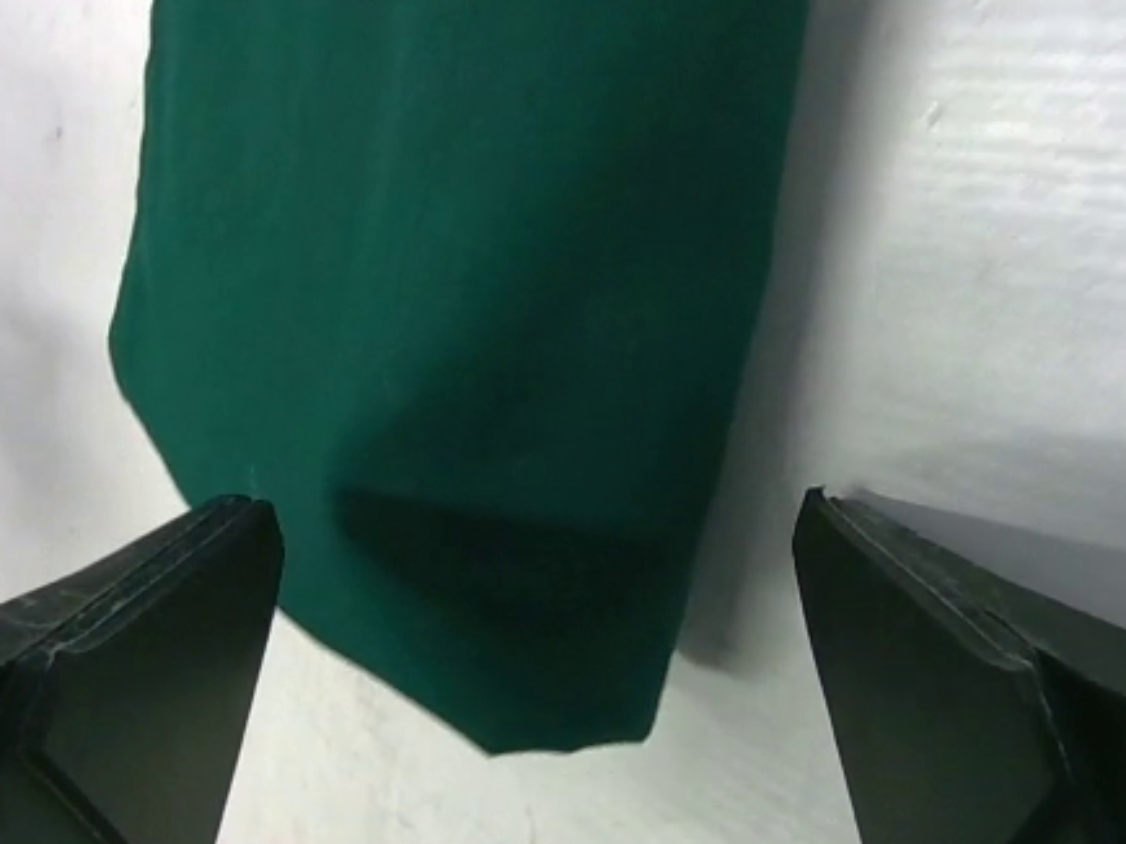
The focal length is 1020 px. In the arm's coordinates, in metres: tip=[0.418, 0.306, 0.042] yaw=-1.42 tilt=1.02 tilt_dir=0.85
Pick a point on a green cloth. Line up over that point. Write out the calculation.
Green cloth: pixel (482, 3)
Going straight down, the gripper lands at: (523, 504)
Error right in the picture: about -0.002 m
Error up in the picture: about 0.070 m
Picture right, in the arm's axes = (cos(yaw), sin(yaw)) = (cos(-1.42), sin(-1.42)) = (0.150, -0.989)
Picture up, in the arm's axes = (-sin(yaw), cos(yaw)) = (0.989, 0.150)
Move = error right * picture right + error up * picture up = -0.002 * (0.150, -0.989) + 0.070 * (0.989, 0.150) = (0.069, 0.012) m
Goal = tip + move = (0.418, 0.306) + (0.069, 0.012) = (0.487, 0.318) m
Distance to move = sqrt(0.069^2 + 0.012^2) = 0.070 m
Lined up before moving (within 0.02 m)? 0.070 >= 0.02, so no
